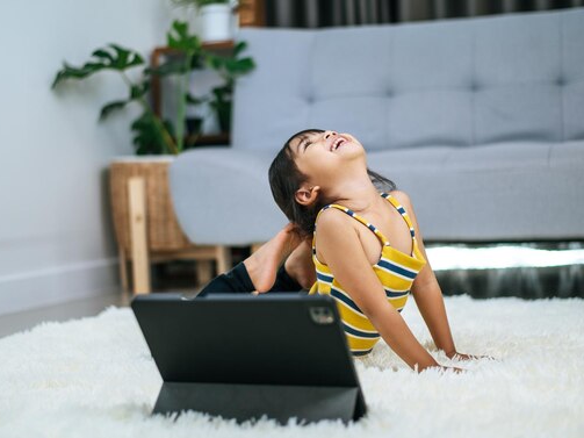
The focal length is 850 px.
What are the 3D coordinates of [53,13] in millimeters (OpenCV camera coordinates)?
(-738, -637, 2635)

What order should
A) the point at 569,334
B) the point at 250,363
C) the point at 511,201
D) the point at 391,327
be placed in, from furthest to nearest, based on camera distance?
the point at 511,201, the point at 569,334, the point at 391,327, the point at 250,363

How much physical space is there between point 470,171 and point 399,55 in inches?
28.3

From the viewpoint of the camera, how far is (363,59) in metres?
2.73

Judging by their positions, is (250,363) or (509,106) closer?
(250,363)

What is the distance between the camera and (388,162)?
7.28 feet

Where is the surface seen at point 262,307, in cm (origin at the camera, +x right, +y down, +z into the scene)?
(-3, 10, 93)

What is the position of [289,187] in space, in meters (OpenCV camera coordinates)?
(0.00, -0.05, 1.36)

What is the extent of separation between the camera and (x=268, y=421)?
981 millimetres

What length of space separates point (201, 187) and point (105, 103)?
772 millimetres

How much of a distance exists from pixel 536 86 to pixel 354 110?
55cm

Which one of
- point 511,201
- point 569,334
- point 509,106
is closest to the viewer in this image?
point 569,334

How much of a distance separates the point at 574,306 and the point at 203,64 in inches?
70.5

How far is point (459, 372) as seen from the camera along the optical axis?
46.6 inches

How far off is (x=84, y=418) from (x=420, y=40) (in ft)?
6.45

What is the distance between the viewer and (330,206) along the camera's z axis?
1.30 m

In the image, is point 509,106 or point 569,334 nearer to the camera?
point 569,334

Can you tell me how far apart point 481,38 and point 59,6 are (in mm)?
1316

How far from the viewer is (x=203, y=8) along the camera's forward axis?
3182mm

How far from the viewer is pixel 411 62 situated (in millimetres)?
2679

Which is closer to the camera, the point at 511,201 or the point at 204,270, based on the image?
the point at 511,201

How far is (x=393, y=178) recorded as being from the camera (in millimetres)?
2166

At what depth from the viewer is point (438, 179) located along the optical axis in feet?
6.97
